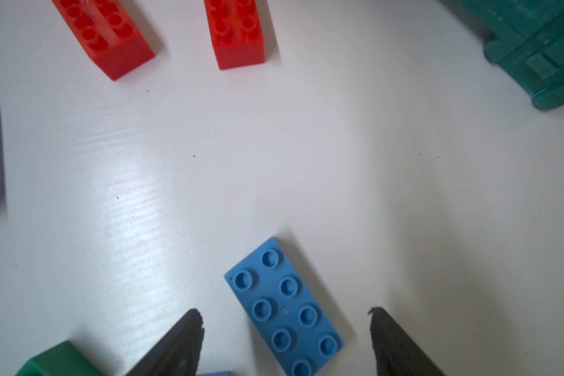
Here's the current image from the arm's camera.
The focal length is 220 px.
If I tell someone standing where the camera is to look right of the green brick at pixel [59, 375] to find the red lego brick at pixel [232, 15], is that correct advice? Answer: yes
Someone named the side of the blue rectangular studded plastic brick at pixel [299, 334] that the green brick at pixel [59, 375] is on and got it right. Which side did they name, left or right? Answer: left
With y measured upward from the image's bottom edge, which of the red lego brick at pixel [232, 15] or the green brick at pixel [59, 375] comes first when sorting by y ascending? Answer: the green brick
